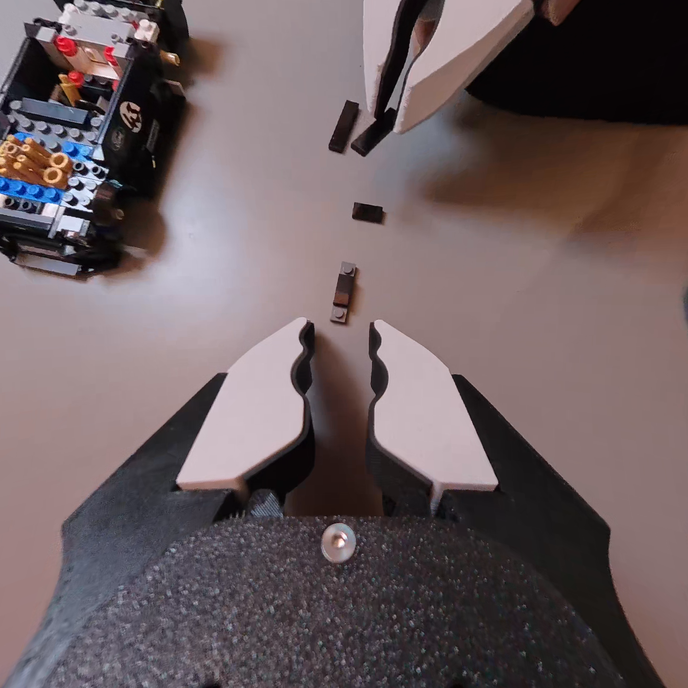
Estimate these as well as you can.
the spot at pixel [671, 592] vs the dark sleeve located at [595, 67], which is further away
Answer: the dark sleeve located at [595, 67]
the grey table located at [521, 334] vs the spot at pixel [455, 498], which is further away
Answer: the grey table located at [521, 334]
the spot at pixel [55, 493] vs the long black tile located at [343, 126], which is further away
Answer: the long black tile located at [343, 126]
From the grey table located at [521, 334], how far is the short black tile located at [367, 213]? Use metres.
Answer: 0.10 metres
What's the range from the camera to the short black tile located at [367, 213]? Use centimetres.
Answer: 16 centimetres
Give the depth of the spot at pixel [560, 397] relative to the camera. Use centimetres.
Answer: 15 centimetres
